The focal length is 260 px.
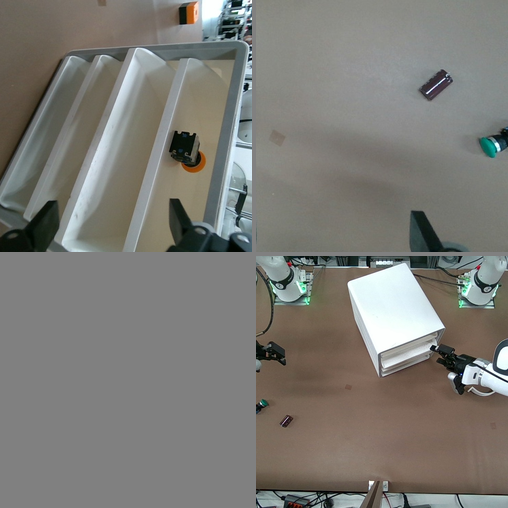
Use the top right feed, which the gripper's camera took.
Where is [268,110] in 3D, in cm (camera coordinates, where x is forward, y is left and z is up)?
(50.6, 22.7, 3.1)

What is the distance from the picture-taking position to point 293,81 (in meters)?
0.499

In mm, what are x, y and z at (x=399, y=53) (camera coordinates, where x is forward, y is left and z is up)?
(487, -32, 132)

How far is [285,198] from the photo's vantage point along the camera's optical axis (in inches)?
20.46

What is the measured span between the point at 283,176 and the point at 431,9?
42.7 centimetres

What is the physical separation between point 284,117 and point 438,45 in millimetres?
322

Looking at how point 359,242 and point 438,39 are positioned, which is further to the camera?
point 359,242

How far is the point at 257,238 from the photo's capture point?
20.86 inches

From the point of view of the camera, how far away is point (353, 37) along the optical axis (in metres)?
0.488

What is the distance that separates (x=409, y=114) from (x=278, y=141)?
0.261m

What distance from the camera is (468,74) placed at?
0.486 meters

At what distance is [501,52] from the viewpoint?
0.481 metres

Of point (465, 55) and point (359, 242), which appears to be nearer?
point (465, 55)

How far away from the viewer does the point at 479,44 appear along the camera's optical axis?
0.481 m

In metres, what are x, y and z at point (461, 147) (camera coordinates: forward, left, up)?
(0.497, -0.142, -0.039)

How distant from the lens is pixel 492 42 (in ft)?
1.576

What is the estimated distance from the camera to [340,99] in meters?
0.498

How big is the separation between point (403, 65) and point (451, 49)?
0.088 m

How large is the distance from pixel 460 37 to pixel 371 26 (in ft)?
0.524

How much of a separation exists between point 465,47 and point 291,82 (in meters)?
0.329
